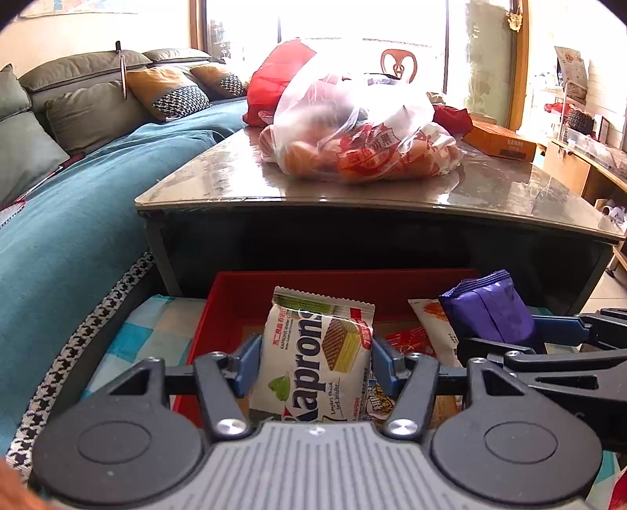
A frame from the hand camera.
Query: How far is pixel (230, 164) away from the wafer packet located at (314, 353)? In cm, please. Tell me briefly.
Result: ~31.1 cm
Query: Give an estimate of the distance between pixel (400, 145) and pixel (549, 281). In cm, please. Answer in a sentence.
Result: I'd say 27.1 cm.
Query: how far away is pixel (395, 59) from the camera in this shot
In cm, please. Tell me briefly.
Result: Looks like 275.1 cm.
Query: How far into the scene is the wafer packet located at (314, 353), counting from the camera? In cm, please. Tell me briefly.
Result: Close to 13.7 cm.
